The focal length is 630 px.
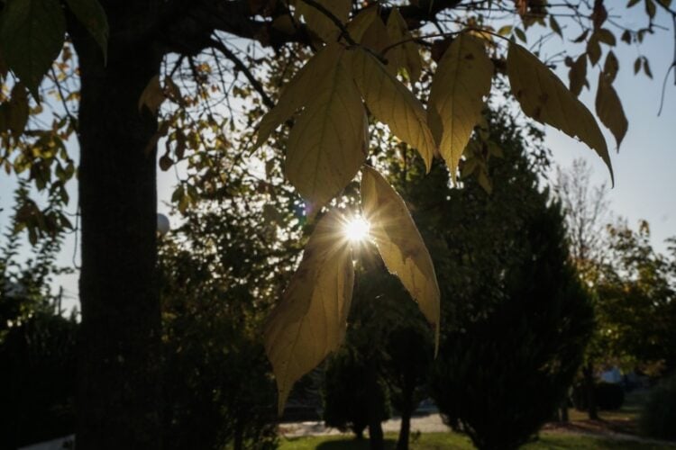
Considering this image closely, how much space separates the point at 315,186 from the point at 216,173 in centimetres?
520

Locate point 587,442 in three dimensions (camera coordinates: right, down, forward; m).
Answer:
(6.68, 5.84, 17.03)

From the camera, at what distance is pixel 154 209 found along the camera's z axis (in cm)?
377

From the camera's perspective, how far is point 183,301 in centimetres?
814

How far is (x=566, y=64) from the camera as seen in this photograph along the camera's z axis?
3789 mm

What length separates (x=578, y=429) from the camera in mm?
21578

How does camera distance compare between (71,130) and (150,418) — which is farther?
(71,130)

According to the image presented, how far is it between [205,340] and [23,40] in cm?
661

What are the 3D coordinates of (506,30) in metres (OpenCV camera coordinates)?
(1.02, -1.18, 3.84)

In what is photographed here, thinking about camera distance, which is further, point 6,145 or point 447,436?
point 447,436

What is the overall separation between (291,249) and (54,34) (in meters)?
7.52

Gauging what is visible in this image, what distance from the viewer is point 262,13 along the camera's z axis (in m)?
2.94

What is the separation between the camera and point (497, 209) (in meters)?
9.60

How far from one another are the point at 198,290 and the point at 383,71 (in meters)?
7.63

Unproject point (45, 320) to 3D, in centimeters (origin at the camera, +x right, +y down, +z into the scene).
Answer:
(-606, 199, 1316)

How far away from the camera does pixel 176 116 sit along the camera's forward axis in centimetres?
417

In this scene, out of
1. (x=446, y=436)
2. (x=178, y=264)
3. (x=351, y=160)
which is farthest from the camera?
(x=446, y=436)

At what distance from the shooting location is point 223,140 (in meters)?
6.52

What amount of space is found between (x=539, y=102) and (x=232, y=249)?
739cm

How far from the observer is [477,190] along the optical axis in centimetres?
970

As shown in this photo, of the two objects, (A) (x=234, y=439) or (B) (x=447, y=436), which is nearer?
(A) (x=234, y=439)

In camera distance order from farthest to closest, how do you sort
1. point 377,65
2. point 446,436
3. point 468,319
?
point 446,436, point 468,319, point 377,65

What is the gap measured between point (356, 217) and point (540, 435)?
20135mm
